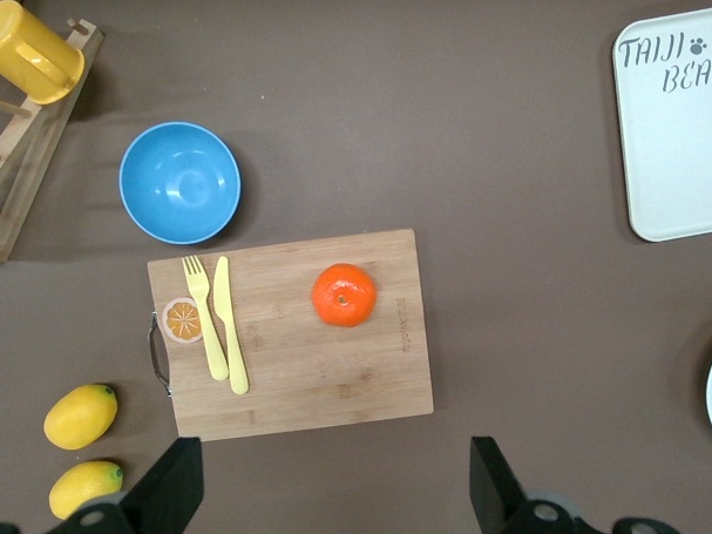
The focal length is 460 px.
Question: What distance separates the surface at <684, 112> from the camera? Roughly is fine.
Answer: approximately 55 centimetres

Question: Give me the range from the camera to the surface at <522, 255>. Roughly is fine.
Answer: approximately 57 centimetres

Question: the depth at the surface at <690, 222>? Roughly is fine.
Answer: approximately 56 centimetres

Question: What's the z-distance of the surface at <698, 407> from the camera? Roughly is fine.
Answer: approximately 59 centimetres

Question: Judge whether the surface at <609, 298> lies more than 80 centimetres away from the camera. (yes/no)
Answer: no

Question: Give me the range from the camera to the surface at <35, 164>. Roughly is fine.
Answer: approximately 55 centimetres

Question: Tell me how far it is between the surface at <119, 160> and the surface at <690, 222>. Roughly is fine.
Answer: approximately 72 centimetres

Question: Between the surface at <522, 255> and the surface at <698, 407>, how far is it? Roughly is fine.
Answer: approximately 32 centimetres

